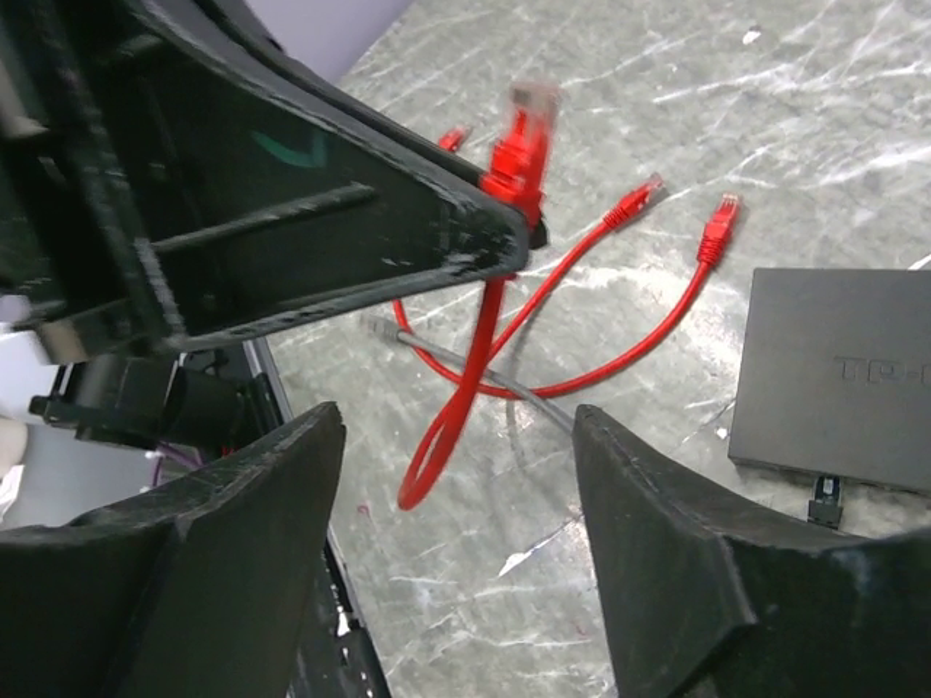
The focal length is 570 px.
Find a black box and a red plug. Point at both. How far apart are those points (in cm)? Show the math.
Black box: pixel (835, 370), depth ≈ 26.2 cm
Red plug: pixel (719, 229), depth ≈ 32.5 cm
Difference in the image plane ≈ 8.2 cm
Depth difference = 32.5 - 26.2 = 6.3 cm
Straight-line distance = √(difference in the image plane² + depth difference²) = √(8.2² + 6.3²) = 10.3 cm
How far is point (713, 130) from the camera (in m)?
0.359
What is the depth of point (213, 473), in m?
0.095
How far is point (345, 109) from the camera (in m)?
0.133
